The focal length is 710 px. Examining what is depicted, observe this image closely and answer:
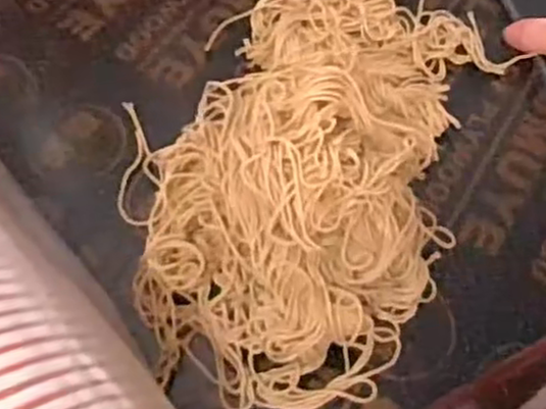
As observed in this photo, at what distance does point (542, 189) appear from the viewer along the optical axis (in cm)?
46.4

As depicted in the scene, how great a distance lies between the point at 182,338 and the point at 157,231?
0.210 feet

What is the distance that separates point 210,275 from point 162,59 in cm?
18.2

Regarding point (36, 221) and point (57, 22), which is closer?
point (36, 221)

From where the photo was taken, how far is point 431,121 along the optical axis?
0.479 m

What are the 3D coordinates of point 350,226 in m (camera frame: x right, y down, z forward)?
(0.043, 0.012, 0.391)

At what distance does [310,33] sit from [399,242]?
171 millimetres

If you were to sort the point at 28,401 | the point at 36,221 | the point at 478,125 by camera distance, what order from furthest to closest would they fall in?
the point at 478,125 > the point at 36,221 > the point at 28,401

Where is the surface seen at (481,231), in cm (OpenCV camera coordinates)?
(13.6, 1.8, 45.4)

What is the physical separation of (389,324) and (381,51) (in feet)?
0.635

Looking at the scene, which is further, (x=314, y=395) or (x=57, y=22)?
(x=57, y=22)

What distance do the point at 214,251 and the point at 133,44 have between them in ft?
0.643

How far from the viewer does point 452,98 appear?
0.497 metres

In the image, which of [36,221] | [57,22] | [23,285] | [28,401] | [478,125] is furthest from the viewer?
[57,22]

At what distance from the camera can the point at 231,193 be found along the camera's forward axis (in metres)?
0.404

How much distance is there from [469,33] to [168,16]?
22.8cm

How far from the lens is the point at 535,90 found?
1.634 feet

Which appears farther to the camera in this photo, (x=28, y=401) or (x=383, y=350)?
(x=383, y=350)

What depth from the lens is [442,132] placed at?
479mm

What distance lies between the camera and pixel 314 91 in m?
0.390

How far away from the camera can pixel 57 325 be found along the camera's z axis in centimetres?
29.5

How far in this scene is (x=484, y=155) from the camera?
480 millimetres

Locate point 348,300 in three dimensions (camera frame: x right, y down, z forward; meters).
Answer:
(0.042, 0.052, 0.387)
